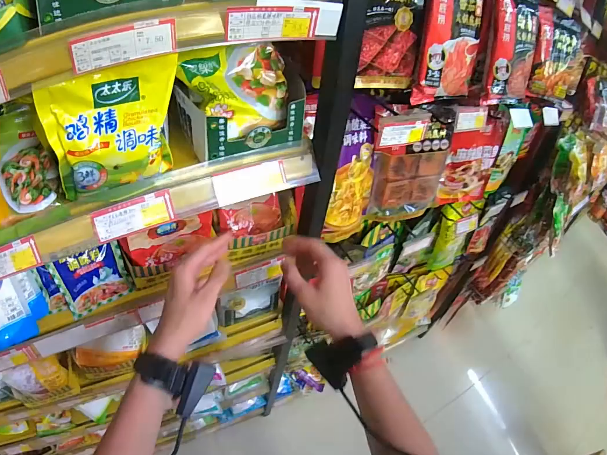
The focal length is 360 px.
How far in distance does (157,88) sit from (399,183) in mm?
517

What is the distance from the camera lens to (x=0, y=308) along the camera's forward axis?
0.358 m

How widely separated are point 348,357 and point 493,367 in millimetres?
1502

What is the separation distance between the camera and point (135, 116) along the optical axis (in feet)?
0.973

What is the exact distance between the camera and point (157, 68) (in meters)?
0.285

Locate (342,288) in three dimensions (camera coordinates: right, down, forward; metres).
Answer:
(0.049, 0.074, 0.439)

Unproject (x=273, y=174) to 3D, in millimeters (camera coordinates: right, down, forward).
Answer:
(-37, -66, 447)

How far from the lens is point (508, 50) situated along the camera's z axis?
470 millimetres

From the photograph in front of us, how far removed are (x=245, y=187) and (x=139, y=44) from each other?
21.7 cm

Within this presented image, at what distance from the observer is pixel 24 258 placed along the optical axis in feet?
1.013

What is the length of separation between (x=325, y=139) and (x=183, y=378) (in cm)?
32.7

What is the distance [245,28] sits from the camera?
29.2cm

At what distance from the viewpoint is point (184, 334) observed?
35.6 centimetres

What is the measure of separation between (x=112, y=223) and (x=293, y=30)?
0.911ft

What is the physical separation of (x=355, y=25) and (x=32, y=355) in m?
0.630

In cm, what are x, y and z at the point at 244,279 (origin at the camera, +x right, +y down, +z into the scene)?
(-9.5, 8.4, 57.3)

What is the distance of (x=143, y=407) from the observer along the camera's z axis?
0.993ft

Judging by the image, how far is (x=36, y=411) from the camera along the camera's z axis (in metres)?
0.502
